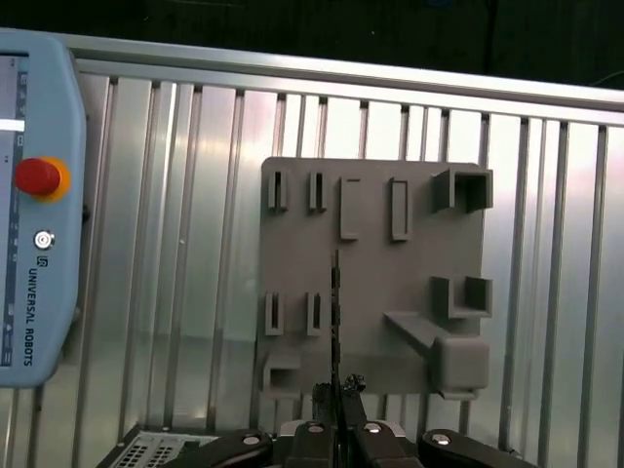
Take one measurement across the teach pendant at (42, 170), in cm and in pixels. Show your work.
Real size ≈ 28.6 cm
Edges: (42, 36), (42, 383)
Apparent size = 383 − 36 = 347 px
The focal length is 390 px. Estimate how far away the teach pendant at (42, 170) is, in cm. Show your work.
Depth = focal length × real size ÷ apparent size = 390 × 28.6 ÷ 347 = 32.1 cm
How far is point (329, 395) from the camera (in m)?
0.149
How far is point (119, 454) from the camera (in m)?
0.301
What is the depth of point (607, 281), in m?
0.373
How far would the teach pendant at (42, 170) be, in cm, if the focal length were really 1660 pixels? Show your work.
Depth = focal length × real size ÷ apparent size = 1660 × 28.6 ÷ 347 = 136.8 cm
